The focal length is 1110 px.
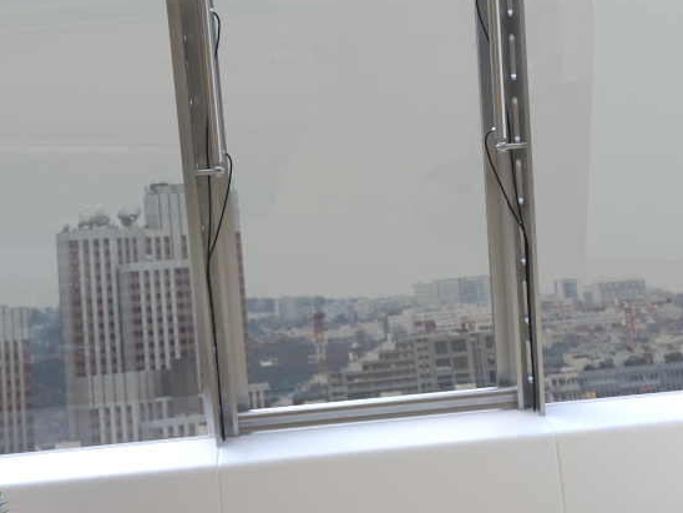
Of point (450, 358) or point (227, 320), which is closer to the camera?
point (227, 320)

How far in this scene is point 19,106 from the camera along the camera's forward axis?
518cm

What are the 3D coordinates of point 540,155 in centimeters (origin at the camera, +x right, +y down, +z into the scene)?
(97, -49, 541)

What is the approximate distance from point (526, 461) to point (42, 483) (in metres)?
2.18

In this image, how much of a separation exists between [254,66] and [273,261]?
3.11 feet

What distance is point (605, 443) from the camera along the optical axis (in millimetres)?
5121

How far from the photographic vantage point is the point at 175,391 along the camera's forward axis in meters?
5.50

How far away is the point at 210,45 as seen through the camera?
490 centimetres

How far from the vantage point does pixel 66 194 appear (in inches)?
208

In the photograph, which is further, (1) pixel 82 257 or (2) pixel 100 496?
(1) pixel 82 257

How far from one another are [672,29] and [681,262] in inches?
45.4

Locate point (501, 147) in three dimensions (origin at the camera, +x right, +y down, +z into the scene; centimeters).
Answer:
(74, -50, 508)

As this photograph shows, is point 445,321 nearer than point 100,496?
No

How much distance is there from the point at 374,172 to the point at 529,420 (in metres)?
1.38

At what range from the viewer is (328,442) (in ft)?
17.0

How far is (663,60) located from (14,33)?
123 inches

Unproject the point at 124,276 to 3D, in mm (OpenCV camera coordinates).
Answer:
(-1059, 96, 5373)

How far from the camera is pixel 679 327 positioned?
221 inches

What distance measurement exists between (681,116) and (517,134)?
834 mm

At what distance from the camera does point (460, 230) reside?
5.45 m

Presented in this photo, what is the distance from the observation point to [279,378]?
552 centimetres
